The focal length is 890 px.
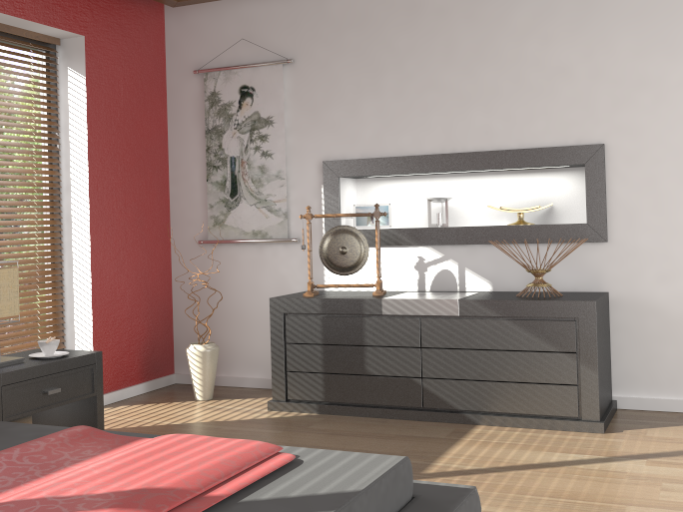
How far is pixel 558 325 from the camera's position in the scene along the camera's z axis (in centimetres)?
420

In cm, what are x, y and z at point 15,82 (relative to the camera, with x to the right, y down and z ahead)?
(-178, -95, 475)

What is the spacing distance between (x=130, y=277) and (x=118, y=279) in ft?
0.37

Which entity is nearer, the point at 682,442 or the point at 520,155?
the point at 682,442

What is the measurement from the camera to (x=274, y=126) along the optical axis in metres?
5.34

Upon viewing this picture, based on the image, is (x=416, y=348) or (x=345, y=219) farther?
(x=345, y=219)

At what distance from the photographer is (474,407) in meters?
4.38

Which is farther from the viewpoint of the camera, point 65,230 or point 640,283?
point 65,230

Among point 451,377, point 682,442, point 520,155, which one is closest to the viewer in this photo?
point 682,442

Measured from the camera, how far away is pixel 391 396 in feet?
14.9

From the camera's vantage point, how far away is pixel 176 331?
5.71m

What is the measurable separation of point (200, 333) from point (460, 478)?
258cm

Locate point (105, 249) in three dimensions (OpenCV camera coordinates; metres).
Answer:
(-1.36, -0.04, 5.08)

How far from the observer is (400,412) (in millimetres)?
4508

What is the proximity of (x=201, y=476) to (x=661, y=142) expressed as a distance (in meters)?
3.18

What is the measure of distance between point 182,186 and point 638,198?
2.77m

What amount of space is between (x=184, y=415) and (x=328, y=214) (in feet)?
4.67

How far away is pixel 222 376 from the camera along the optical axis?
5.56m

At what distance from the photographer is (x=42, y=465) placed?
8.23ft

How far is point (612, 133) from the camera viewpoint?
4597 millimetres

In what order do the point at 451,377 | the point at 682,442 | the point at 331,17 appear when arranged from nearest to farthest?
the point at 682,442 → the point at 451,377 → the point at 331,17

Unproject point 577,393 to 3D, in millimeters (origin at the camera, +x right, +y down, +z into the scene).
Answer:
(1096, 638, 4179)

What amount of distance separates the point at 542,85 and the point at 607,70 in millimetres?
337
